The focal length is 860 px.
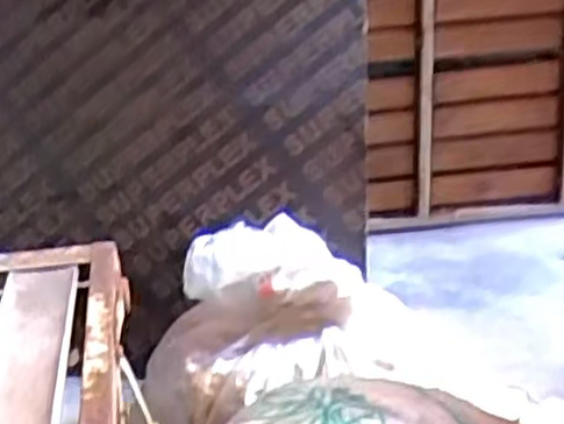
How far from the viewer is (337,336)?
106.9cm

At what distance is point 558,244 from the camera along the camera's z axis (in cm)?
189.3

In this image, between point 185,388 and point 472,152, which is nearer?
point 185,388

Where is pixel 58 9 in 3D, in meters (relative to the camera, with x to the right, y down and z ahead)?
(-0.332, -0.301, 1.239)

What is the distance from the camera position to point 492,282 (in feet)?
5.438

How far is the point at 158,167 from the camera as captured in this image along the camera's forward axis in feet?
4.279

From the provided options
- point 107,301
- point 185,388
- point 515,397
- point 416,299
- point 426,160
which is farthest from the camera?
point 426,160

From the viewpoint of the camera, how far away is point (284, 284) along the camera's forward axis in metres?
1.062

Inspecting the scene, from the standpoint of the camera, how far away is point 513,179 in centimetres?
206.2

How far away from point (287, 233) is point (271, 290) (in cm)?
7.7

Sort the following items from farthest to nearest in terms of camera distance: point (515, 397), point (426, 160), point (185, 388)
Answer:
point (426, 160) → point (515, 397) → point (185, 388)

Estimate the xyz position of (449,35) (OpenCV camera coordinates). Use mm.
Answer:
(365, -391, 1961)

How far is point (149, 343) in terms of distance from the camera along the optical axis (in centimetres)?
130.5

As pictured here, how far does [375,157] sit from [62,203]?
2.546 feet

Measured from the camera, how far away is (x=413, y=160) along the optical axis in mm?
1948

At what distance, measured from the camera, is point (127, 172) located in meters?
1.304

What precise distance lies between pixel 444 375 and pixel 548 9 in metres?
1.122

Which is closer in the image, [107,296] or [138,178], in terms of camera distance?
[107,296]

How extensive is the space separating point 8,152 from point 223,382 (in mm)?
525

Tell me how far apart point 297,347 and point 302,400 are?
11.50 inches

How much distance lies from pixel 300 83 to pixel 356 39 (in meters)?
0.116

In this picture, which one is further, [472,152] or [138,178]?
[472,152]

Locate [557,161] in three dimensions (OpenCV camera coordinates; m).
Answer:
(0.633, -0.119, 2.104)
